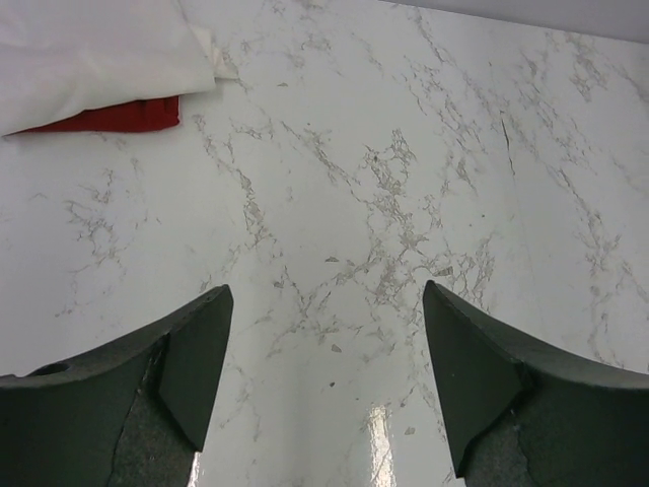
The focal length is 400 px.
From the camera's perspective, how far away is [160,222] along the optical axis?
400 millimetres

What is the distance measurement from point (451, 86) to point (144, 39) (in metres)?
0.378

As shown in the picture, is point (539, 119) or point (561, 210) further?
point (539, 119)

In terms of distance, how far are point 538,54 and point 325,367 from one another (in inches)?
21.81

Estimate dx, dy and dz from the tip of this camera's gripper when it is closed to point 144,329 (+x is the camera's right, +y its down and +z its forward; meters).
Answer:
(-0.046, 0.003, -0.047)

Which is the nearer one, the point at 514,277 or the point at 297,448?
the point at 297,448

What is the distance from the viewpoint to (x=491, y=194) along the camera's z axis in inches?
19.18

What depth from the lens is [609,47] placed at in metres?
0.627

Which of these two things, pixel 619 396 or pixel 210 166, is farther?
pixel 210 166

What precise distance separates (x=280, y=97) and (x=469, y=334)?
17.20 inches

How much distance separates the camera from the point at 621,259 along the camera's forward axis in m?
0.491

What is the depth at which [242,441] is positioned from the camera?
0.349 metres

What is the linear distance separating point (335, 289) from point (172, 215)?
182 mm

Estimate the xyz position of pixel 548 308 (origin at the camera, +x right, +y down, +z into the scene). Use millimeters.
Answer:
(247, 72, 449)

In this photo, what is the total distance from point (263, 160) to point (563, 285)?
0.376 m

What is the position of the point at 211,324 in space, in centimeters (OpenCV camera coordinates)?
(-3.7, 2.5, 12.5)

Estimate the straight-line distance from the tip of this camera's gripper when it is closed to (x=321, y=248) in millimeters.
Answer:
274

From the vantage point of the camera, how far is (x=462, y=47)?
0.565m

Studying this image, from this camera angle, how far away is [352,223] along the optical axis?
43.9 cm

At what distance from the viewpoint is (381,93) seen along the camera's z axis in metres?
0.509

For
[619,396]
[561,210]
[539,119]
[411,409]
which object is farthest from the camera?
[539,119]

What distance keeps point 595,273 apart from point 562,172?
0.451 ft

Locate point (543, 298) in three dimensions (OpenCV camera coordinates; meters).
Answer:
(0.243, 0.061, 0.452)

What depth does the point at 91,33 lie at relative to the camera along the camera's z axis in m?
0.389

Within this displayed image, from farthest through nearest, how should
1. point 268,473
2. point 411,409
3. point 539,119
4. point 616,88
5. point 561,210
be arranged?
point 616,88
point 539,119
point 561,210
point 411,409
point 268,473

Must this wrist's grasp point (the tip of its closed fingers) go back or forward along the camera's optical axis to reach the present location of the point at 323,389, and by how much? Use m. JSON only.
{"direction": "forward", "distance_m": 0.227}

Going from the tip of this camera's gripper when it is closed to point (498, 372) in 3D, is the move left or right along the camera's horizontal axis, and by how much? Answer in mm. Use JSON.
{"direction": "right", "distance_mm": 37}
